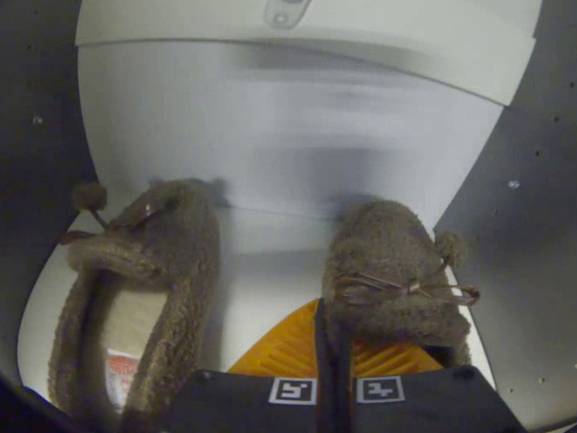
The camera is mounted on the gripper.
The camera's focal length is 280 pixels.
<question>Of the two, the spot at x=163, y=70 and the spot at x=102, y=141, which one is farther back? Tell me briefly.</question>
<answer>The spot at x=102, y=141.</answer>
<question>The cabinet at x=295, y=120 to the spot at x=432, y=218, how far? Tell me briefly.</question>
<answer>About 15.9 cm.</answer>
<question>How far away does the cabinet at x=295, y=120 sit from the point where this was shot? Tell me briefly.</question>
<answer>17.4 cm from the camera.</answer>
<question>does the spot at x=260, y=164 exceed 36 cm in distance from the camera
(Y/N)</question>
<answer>N</answer>
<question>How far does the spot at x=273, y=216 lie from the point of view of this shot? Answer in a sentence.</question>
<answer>Its depth is about 24.4 cm.</answer>
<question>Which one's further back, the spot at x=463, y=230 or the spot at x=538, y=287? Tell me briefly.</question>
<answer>Looks like the spot at x=463, y=230.</answer>
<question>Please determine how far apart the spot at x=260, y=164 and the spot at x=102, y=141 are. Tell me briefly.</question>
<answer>About 14.5 cm apart.</answer>
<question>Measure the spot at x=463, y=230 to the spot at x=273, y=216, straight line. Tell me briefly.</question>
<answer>Around 15.9 cm, point to point.</answer>
